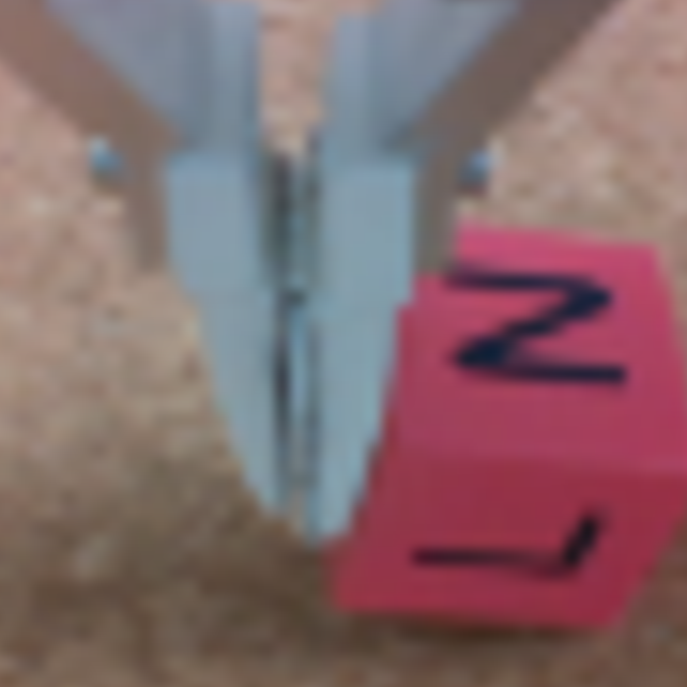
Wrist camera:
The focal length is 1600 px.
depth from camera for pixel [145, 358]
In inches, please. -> roughly 8.7 inches
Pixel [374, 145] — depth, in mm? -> roughly 204 millimeters
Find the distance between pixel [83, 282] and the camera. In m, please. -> roughly 0.230 meters
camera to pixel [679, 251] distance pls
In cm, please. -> roughly 23.2 centimeters
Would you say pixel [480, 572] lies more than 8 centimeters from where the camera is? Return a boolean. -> true
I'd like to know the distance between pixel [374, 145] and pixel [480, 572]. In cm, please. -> roughly 5.8 centimeters
